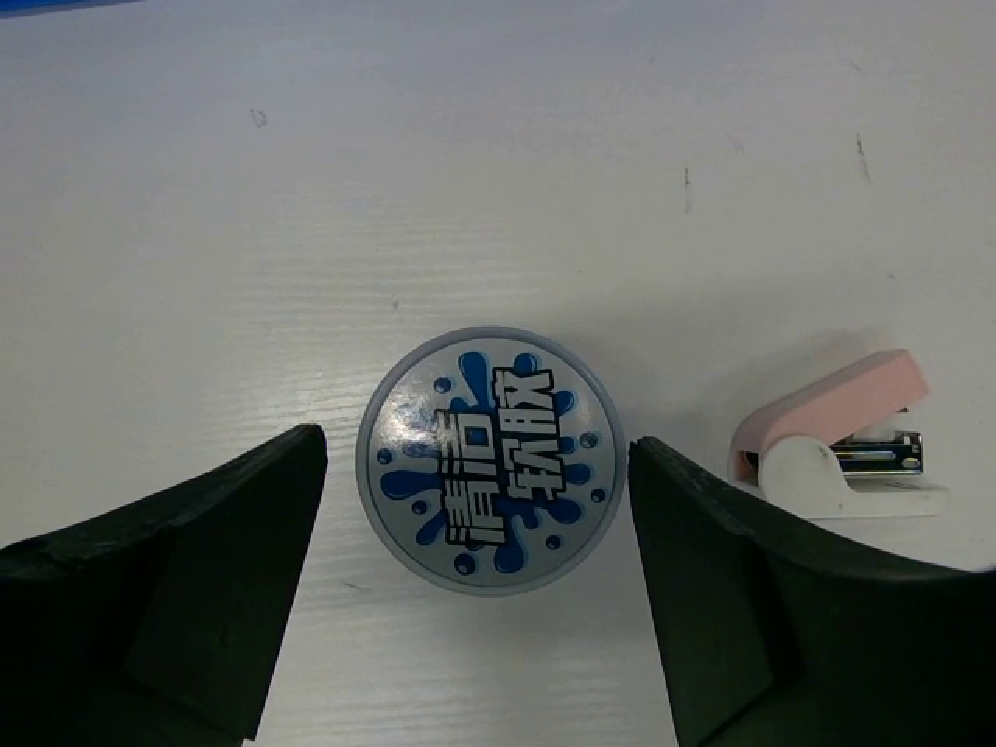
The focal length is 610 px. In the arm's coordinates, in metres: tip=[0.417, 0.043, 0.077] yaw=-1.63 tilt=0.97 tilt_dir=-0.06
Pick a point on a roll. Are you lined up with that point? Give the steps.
Roll: at (489, 461)
Where the gripper would land if lowered vertically: (473, 447)
Gap right in the picture ≈ 0.004 m
Gap up in the picture ≈ -0.003 m
Picture right, in the arm's axes = (cos(yaw), sin(yaw)) = (cos(-1.63), sin(-1.63)) = (-0.059, -0.998)
Picture up, in the arm's axes = (-sin(yaw), cos(yaw)) = (0.998, -0.059)
Move = gap right * picture right + gap up * picture up = 0.004 * (-0.059, -0.998) + (-0.003) * (0.998, -0.059) = (-0.003, -0.004) m
Goal = tip + move = (0.417, 0.043) + (-0.003, -0.004) = (0.414, 0.039) m
Distance to move = sqrt((-0.003)^2 + (-0.004)^2) = 0.005 m
Lined up (within 0.02 m)? 0.005 < 0.02, so yes
